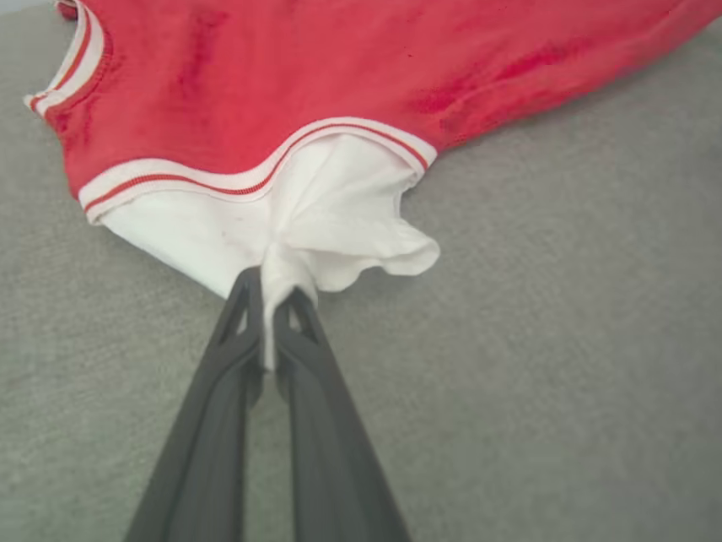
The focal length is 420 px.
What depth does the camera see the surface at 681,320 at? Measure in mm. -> 188 millimeters.
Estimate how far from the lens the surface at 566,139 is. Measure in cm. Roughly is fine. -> 22 centimeters.
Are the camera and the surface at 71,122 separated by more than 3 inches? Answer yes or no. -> Yes.
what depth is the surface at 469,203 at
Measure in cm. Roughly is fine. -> 19 centimeters.
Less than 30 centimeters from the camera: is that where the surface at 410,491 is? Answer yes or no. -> Yes.
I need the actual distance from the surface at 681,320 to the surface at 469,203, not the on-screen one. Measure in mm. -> 97 millimeters.
